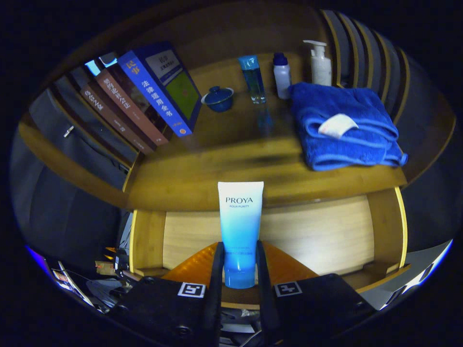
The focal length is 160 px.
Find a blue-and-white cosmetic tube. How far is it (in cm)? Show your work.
Position in the image: (239, 227)
Opposite edges: (221, 235), (259, 235)
Size in the image = 259 − 221 = 38 px
Real size ≈ 3.6 cm
Distance = focal length × real size / size in the image = 160 × 3.6 / 38 = 15.2 cm
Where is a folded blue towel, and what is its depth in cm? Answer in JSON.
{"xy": [343, 127], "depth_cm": 14.8}
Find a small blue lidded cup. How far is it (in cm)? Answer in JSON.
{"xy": [217, 99], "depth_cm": 28.7}
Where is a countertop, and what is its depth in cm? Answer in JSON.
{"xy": [228, 168], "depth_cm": 25.2}
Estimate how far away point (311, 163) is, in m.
0.19
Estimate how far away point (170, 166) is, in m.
0.29
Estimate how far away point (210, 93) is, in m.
0.30
